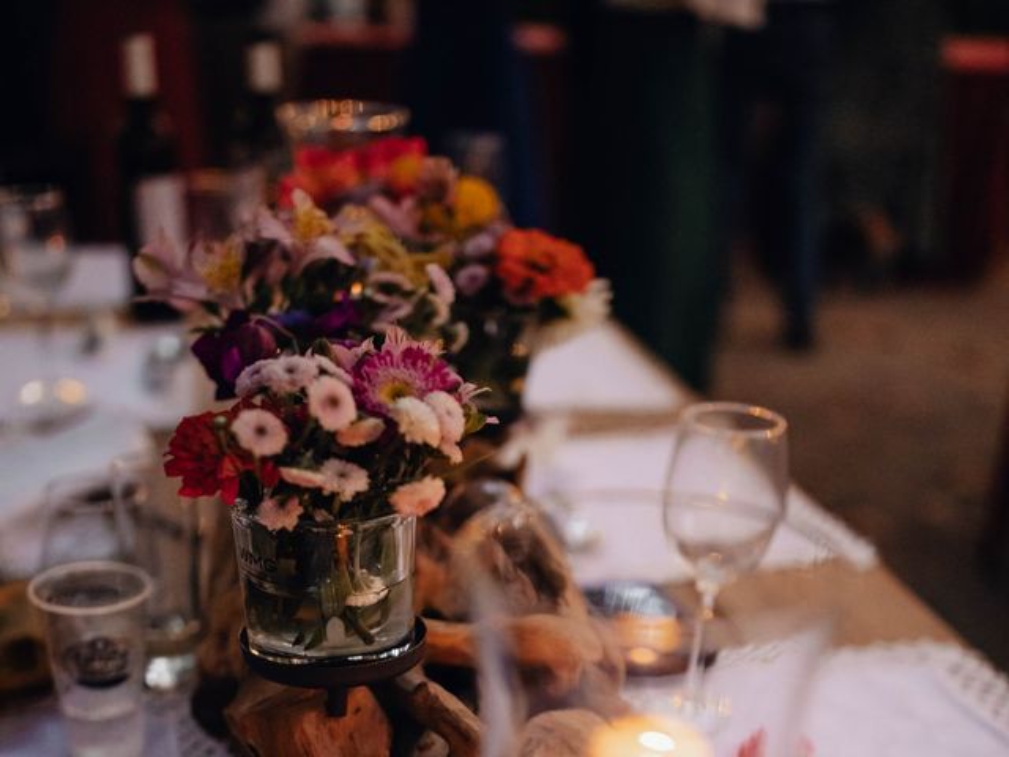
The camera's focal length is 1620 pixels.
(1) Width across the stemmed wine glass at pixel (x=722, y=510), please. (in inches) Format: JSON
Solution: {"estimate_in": 2.9}
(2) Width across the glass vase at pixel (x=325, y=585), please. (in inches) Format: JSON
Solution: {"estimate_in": 3.5}
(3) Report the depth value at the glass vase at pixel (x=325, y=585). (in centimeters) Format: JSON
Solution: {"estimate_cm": 82.9}
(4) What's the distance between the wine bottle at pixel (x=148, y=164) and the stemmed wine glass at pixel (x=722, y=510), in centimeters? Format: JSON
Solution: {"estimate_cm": 90.9}
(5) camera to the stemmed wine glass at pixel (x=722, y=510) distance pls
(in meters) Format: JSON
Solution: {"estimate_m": 1.015}
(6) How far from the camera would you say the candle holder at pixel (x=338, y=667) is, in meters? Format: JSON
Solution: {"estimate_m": 0.838}
